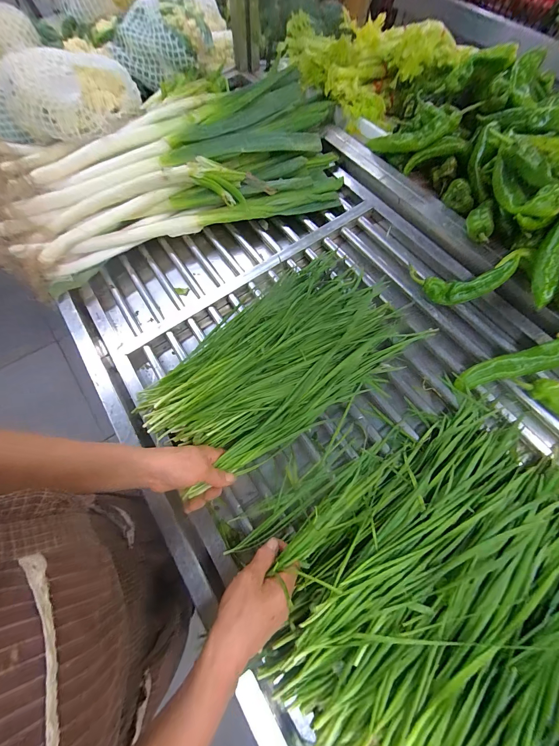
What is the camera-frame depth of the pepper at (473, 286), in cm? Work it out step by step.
Opposite edges: (410, 276), (529, 255)
Real size parallel to the image plane ≈ 21.0 cm
Apparent size = √((529 - 410)² + (276 - 255)²) = 121 px
Focal length ≈ 290 px
Distance = focal length · real size / apparent size = 290 · 21.0 / 121 = 50.3 cm
